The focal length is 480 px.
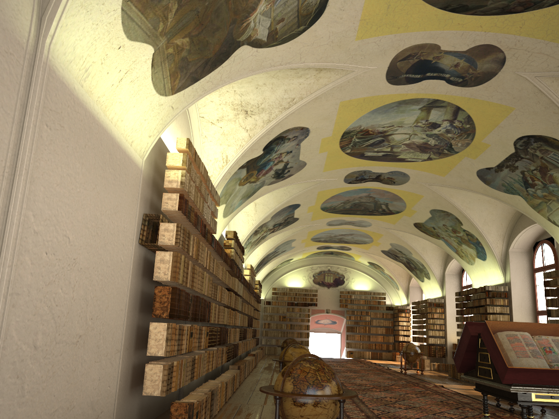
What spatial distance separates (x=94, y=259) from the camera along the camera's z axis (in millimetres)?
5724

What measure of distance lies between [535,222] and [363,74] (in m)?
10.5

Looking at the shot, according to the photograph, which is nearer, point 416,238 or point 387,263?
point 416,238

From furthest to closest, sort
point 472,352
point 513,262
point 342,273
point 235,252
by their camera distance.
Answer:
point 342,273
point 513,262
point 235,252
point 472,352

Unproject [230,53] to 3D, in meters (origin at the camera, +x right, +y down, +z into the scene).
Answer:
(-0.79, -2.67, 7.80)

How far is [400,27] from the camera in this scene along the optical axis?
9.11m

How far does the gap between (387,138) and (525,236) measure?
819 centimetres

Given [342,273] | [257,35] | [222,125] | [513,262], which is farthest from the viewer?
[342,273]

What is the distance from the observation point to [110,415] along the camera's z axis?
21.3ft

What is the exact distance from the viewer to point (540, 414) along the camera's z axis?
39.3 ft

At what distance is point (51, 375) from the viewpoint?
4.78 m

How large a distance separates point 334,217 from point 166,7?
63.2 feet

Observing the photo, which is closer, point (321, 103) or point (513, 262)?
point (321, 103)

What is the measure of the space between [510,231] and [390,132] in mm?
8346

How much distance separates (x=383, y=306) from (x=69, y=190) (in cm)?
3373

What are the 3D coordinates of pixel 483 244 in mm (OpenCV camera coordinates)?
(8373, 1048, 19877)

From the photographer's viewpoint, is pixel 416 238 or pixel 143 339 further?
pixel 416 238

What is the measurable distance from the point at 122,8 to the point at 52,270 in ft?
9.47

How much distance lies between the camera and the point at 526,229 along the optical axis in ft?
59.8

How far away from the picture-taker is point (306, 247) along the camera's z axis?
1285 inches

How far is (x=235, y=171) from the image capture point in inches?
491

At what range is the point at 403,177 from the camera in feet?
58.5

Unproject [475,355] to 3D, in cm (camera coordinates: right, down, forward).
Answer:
(284, 198, 702)
